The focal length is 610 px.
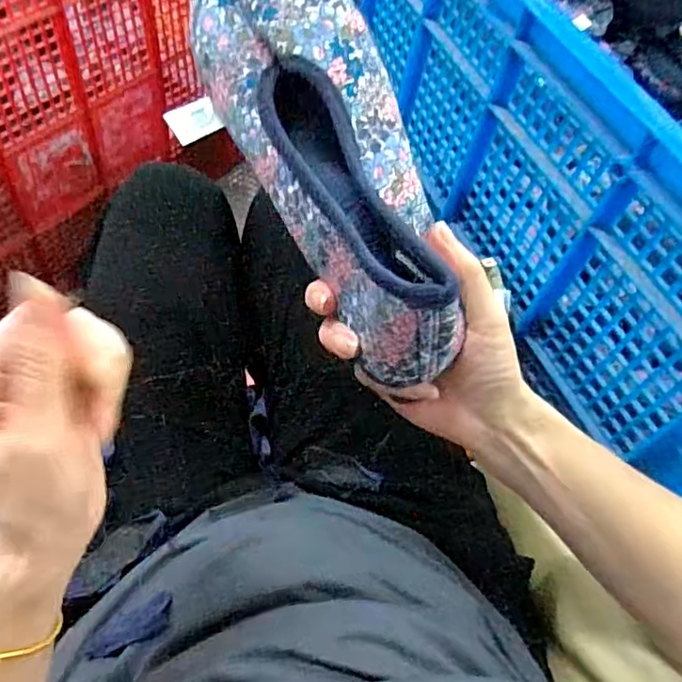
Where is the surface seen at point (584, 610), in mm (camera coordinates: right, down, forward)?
(172, 191, 437)

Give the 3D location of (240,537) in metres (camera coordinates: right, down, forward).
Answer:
(-0.068, 0.132, 0.401)

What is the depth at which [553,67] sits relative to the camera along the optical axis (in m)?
0.501

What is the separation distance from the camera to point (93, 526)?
10.70 inches

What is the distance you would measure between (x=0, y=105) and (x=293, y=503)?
26.03 inches

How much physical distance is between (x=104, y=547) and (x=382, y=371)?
24.9 centimetres

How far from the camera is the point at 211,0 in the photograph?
33.0cm

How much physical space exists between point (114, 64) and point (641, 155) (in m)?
0.739

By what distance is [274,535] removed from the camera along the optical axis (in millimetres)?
399

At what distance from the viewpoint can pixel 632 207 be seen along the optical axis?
0.469m

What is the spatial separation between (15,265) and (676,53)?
1.098 meters

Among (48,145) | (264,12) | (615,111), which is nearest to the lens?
(264,12)

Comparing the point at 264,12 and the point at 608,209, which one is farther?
the point at 608,209

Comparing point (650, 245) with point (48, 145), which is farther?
point (48, 145)

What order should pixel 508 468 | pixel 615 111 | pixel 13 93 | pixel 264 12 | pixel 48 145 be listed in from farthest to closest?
1. pixel 48 145
2. pixel 13 93
3. pixel 615 111
4. pixel 508 468
5. pixel 264 12

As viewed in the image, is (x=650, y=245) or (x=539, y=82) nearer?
(x=650, y=245)

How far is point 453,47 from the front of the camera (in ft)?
2.039

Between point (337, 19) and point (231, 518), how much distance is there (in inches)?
12.56

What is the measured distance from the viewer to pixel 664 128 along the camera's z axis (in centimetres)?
42.3

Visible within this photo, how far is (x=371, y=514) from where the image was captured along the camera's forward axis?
457mm

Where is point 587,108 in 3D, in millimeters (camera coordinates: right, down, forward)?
(188, -178, 481)

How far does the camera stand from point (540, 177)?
1.813ft

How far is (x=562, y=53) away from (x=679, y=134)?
4.94 inches
